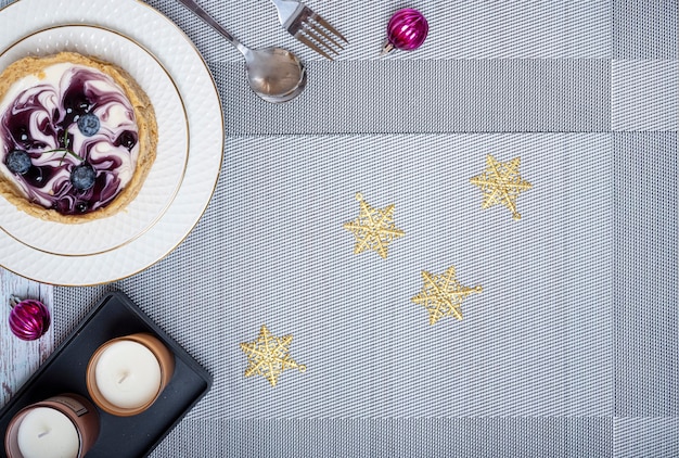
What's the minimum gripper opening that fits around the small pink bauble at 406,30? A rough figure will do. roughly 28 millimeters
Would the fork tines go between two walls 53 millimeters apart? (Y/N) Y
How far does the gold glitter star at 443,294 lie from the point of view of this shot? A rough figure will do. roughly 622 millimeters
What's the real length of the gold glitter star at 443,294, longest dimension? A rough figure will do. roughly 50 millimeters
